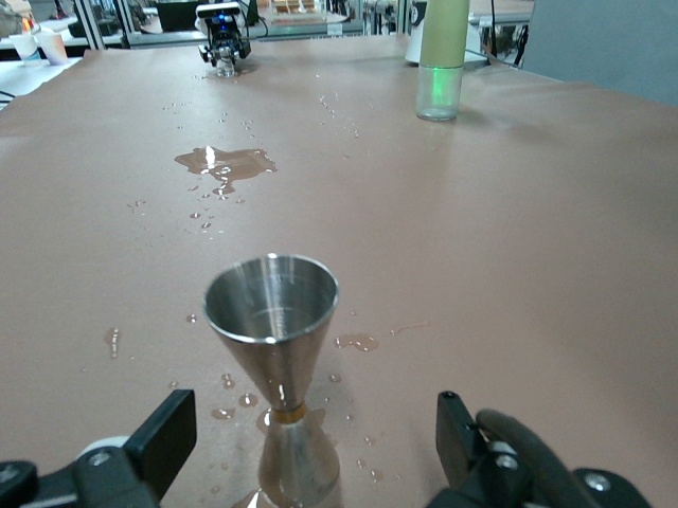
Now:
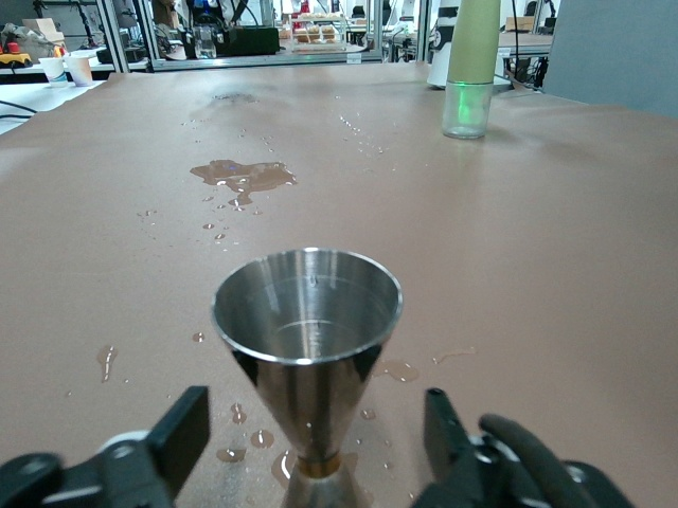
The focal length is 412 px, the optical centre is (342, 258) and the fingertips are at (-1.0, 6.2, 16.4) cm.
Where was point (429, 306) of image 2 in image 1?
[391, 285]
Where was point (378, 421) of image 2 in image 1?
[343, 383]
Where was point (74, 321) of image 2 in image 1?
[80, 307]
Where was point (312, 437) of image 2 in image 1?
[283, 394]
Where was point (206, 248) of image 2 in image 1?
[193, 237]
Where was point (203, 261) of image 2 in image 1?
[192, 250]
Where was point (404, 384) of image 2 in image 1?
[365, 353]
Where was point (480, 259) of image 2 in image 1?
[441, 241]
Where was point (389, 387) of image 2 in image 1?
[353, 356]
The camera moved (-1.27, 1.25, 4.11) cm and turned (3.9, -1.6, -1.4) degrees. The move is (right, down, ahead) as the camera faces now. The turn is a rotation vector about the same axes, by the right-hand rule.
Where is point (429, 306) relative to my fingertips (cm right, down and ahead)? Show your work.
Same point in image 1: (391, 285)
Lens distortion: small
With the camera's turn undone = (391, 285) rotated by (-3.9, 1.6, 1.4) degrees = (402, 315)
Parallax in x = 402 - 429 = -27 px
Pixels from centre = 402 - 342 = 60 px
Depth = (focal length * move right - pixels from centre * move ahead) / parallax = (412 * (-1.27) - 60 * 4.11) / (-27) = (-523.24 - 246.6) / (-27) = -769.84 / (-27) = 28.5 cm
Right of the camera = (x - centre x) * depth / focal length = (429 - 342) * 28.5 / 412 = 6.0 cm
Down from the camera = (y - centre y) * depth / focal length = (306 - 258) * 28.5 / 412 = 3.3 cm
From the fingertips = (right, down, depth) - fingertips = (6.0, 3.3, 28.5) - (-1.0, 6.2, 16.4) = (7.0, -2.9, 12.1) cm
Between the fingers? no
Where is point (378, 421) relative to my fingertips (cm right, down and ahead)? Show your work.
Same point in image 1: (343, 383)
Lens distortion: small
With the camera's turn undone = (343, 383) rotated by (-3.9, 1.6, 1.4) degrees = (351, 414)
Parallax in x = 351 - 378 = -27 px
Pixels from centre = 351 - 342 = 9 px
Depth = (focal length * move right - pixels from centre * move ahead) / parallax = (412 * (-1.27) - 9 * 4.11) / (-27) = (-523.24 - 36.99) / (-27) = -560.23 / (-27) = 20.7 cm
Right of the camera = (x - centre x) * depth / focal length = (378 - 342) * 20.7 / 412 = 1.8 cm
Down from the camera = (y - centre y) * depth / focal length = (421 - 258) * 20.7 / 412 = 8.2 cm
From the fingertips = (right, down, depth) - fingertips = (1.8, 8.2, 20.7) - (-1.0, 6.2, 16.4) = (2.8, 2.0, 4.3) cm
Between the fingers? no
